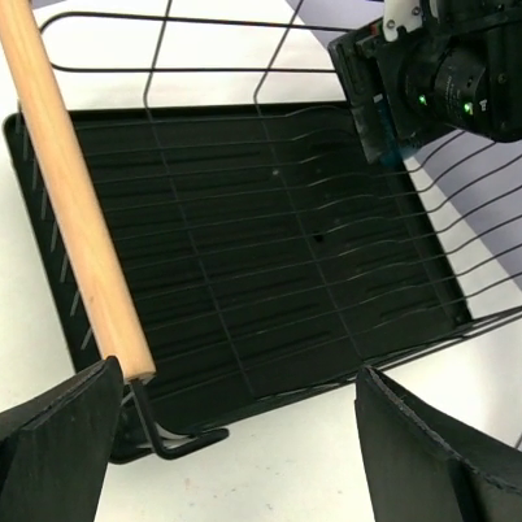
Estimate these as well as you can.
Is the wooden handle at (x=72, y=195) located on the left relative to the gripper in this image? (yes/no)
Yes.
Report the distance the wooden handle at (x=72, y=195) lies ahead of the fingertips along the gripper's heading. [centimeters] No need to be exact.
9 cm.
